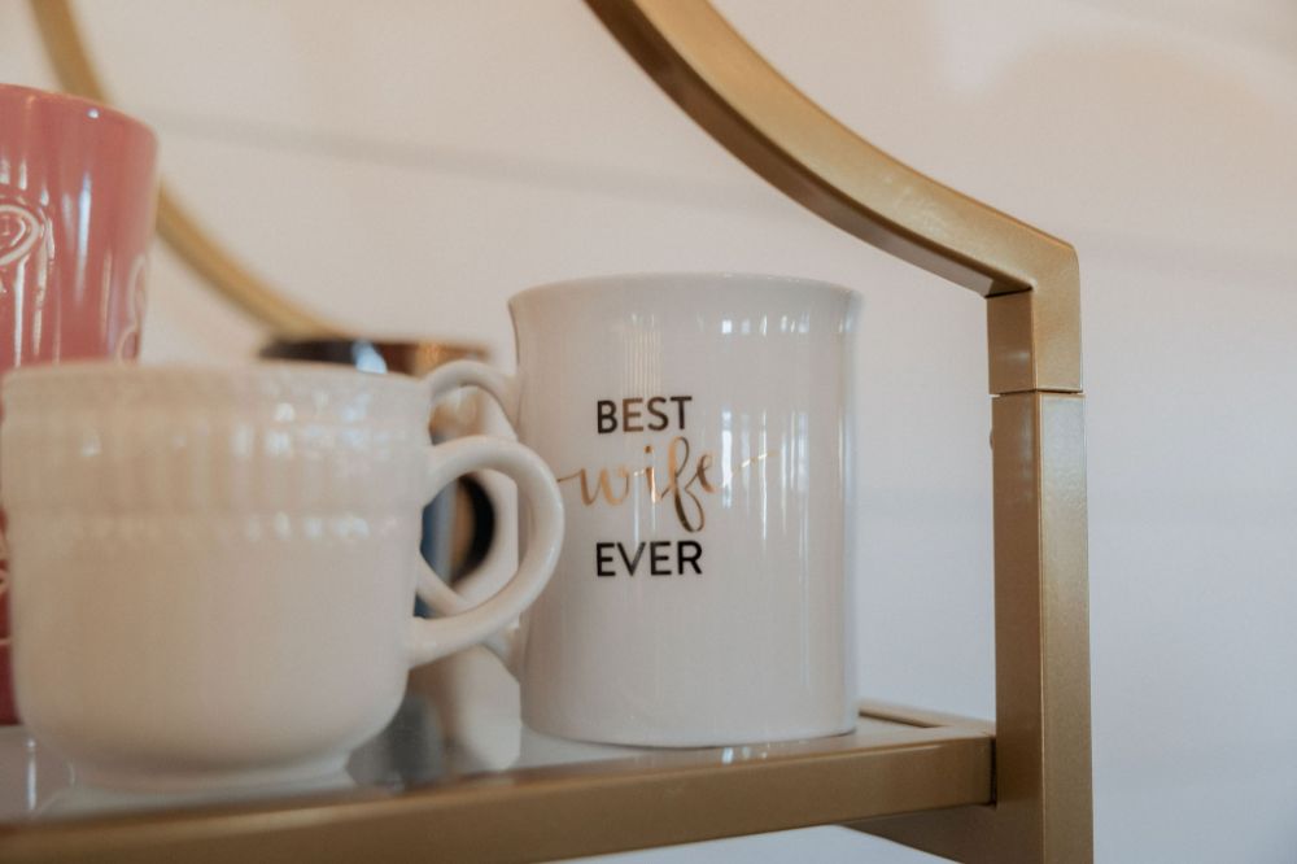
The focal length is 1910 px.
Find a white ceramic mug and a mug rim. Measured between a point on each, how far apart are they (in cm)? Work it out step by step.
White ceramic mug: pixel (686, 507), depth ≈ 43.9 cm
Mug rim: pixel (680, 283), depth ≈ 44.1 cm
Difference across the image ≈ 5.2 cm
Depth difference = 44.1 − 43.9 = 0.2 cm
Total distance = √(difference across the image² + depth difference²) = √(5.2² + 0.2²) = 5.2 cm
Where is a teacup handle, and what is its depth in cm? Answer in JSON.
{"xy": [528, 568], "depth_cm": 42.3}
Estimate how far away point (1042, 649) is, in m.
0.442
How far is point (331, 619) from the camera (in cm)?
38.2
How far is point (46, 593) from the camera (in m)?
0.378
